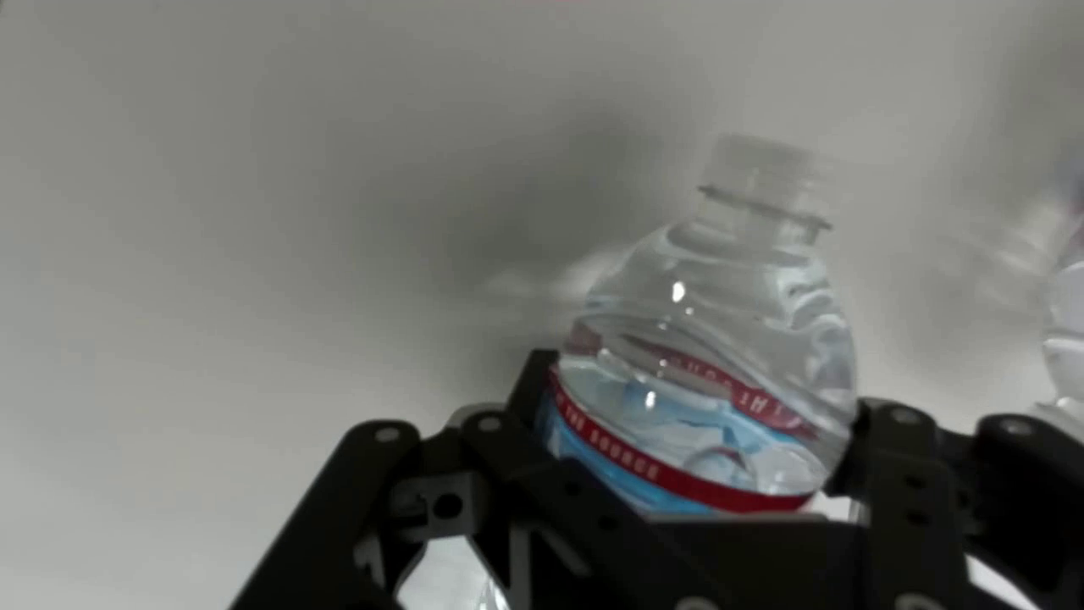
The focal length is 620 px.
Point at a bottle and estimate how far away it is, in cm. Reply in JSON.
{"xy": [698, 405], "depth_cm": 13.3}
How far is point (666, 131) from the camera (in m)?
0.164
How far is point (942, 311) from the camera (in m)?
0.176
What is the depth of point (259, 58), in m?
0.160
